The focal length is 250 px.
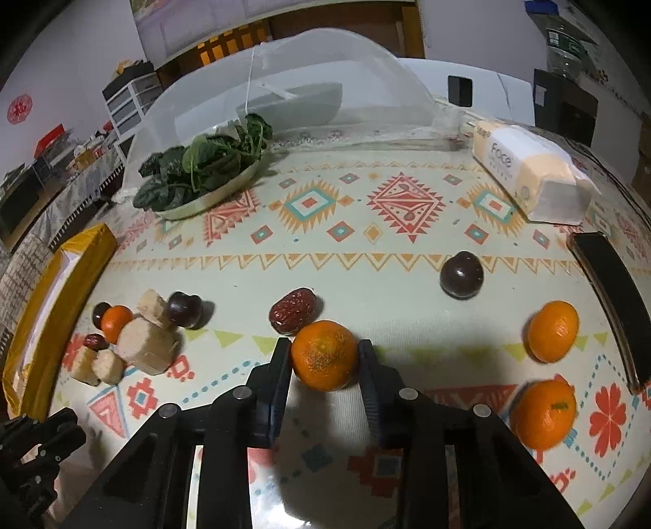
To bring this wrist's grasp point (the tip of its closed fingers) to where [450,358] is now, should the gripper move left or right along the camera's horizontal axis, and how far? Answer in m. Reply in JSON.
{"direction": "right", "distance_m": 0.071}

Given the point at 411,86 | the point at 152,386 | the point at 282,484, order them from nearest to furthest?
the point at 282,484, the point at 152,386, the point at 411,86

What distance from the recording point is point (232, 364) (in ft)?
0.47

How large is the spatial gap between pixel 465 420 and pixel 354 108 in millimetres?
378

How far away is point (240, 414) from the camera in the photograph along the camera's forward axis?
0.226ft

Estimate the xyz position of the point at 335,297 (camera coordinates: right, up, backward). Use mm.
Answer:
(9, -11, -162)

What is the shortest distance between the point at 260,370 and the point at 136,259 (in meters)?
0.26

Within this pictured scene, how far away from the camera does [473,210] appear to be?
0.631 ft

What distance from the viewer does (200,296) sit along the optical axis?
0.18 metres

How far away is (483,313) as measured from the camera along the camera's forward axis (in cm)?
13.2

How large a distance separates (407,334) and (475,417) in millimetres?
76

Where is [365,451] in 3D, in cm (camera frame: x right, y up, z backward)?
(2.2, -8.3, -10.1)

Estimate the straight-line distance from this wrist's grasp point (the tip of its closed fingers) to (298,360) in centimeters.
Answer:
2.1

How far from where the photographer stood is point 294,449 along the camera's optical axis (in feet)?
0.35

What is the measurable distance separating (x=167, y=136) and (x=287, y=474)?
1.988 ft

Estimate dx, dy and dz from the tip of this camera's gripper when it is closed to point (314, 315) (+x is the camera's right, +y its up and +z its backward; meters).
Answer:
(-0.005, 0.015, -0.027)

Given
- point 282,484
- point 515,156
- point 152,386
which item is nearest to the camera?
point 282,484

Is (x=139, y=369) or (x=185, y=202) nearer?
(x=139, y=369)

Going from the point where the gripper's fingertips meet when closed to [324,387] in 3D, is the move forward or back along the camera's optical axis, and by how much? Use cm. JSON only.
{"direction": "back", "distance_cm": 1.9}

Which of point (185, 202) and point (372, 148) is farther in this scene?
point (372, 148)

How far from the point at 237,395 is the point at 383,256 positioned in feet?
0.45

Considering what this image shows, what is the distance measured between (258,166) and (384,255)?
0.22 meters

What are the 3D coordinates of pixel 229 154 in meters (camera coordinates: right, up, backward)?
(-0.106, 0.145, -0.246)

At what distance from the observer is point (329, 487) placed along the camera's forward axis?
9.1cm

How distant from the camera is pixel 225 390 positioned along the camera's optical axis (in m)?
0.13

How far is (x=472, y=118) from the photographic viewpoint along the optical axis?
1.074 feet

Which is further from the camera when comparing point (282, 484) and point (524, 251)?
point (524, 251)
